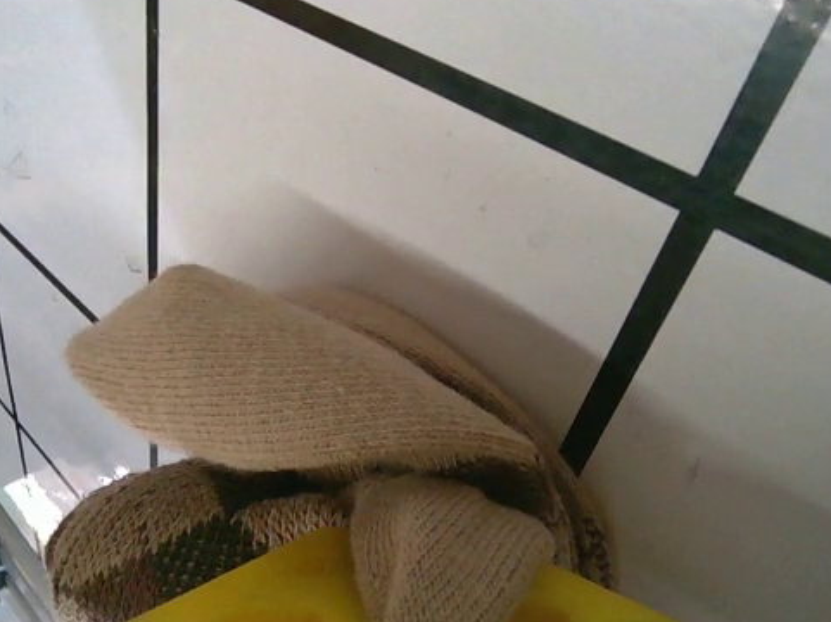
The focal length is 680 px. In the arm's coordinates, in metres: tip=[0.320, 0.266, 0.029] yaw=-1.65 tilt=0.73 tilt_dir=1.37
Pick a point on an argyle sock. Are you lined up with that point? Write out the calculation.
Argyle sock: at (292, 393)
Where the gripper would land if lowered straight down: (478, 491)
Error right in the picture ≈ -0.007 m
Error up in the picture ≈ 0.028 m
Picture right, in the arm's axes = (cos(yaw), sin(yaw)) = (cos(-1.65), sin(-1.65)) = (-0.079, -0.997)
Picture up, in the arm's axes = (-sin(yaw), cos(yaw)) = (0.997, -0.079)
Move = error right × picture right + error up × picture up = -0.007 × (-0.079, -0.997) + 0.028 × (0.997, -0.079) = (0.028, 0.005) m
Target = tip + move = (0.320, 0.266) + (0.028, 0.005) = (0.348, 0.271) m
Length of the move = √(0.028² + 0.005²) = 0.028 m
Lined up (within 0.02 m)? 0.028 ≥ 0.02, so no
